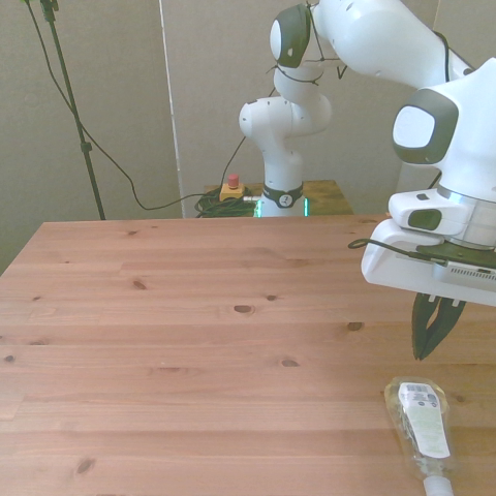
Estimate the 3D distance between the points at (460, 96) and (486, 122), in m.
0.052
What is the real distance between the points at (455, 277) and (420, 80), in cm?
31.7
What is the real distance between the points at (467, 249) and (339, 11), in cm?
41.1
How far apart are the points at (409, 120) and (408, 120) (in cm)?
0.2
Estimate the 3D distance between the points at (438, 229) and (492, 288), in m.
0.102
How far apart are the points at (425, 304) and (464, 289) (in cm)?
4.5
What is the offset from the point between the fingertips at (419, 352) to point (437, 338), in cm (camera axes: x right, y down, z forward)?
1.1, -2.4, -2.4
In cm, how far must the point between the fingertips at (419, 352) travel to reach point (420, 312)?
6.5
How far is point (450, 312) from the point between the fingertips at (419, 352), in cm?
7.3
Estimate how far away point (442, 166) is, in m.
0.455
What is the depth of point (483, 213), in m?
0.411
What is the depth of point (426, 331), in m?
0.504
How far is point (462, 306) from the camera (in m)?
0.483
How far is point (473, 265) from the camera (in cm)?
45.9
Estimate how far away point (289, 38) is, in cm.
72.9
